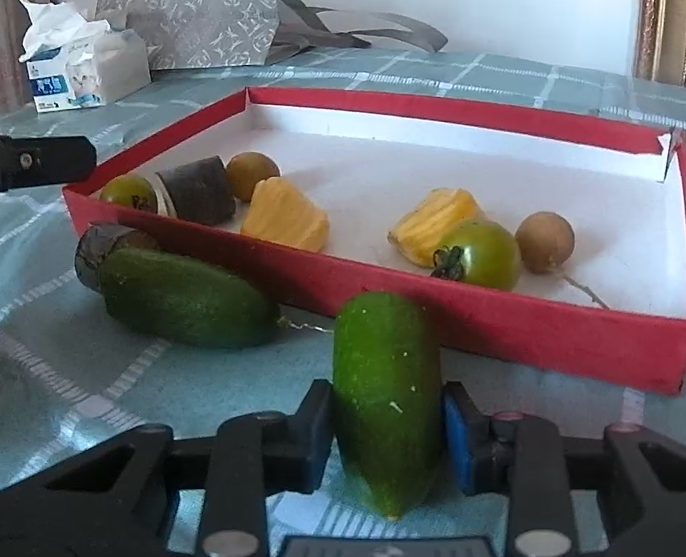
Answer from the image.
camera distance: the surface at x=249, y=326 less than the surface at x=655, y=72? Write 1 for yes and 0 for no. 1
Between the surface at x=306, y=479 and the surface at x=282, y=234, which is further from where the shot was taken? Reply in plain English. Between the surface at x=282, y=234 and the surface at x=306, y=479, the more distant from the lens is the surface at x=282, y=234.
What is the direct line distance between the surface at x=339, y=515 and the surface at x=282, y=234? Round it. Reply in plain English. The actual distance between the surface at x=339, y=515 and the surface at x=282, y=234 is close to 13 cm.
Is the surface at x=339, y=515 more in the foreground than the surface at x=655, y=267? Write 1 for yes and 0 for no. 1
